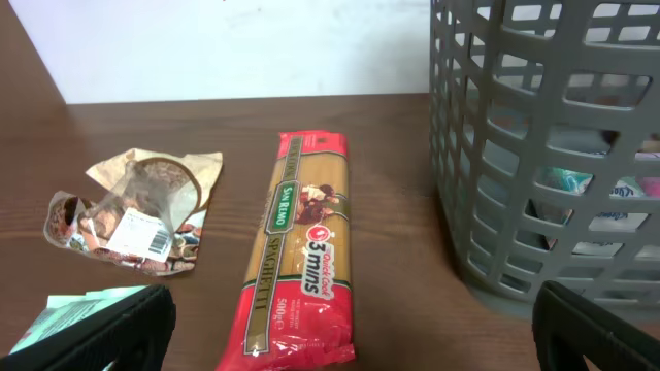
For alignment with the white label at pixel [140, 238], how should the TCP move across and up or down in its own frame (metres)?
left 0.176, then down 0.106
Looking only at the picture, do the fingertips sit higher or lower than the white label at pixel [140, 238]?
Lower.
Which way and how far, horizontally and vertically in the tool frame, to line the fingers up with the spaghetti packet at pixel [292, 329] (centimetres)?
left 2.7, then down 11.3
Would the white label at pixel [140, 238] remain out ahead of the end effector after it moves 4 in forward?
Yes.
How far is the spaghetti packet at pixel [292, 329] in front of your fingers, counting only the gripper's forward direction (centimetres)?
8.9
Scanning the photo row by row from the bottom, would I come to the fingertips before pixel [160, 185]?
Yes.
